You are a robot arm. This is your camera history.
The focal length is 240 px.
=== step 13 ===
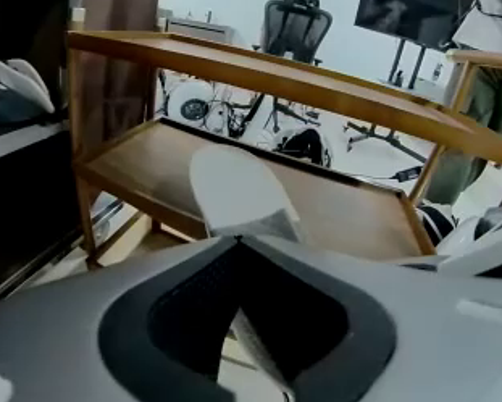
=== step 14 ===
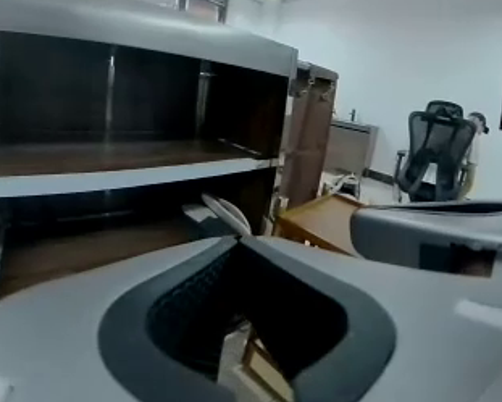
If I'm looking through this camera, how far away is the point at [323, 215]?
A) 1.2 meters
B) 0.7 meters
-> B
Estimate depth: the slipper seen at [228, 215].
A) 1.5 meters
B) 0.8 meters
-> B
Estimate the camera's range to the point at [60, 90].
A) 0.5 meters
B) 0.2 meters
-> A
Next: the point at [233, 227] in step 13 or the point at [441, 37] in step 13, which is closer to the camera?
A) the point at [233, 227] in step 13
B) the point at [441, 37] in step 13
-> A
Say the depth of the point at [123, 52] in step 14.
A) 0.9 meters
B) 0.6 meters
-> B
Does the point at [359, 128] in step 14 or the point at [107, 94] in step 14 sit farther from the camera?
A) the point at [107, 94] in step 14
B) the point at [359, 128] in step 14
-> B
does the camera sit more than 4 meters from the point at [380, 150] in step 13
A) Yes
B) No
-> B
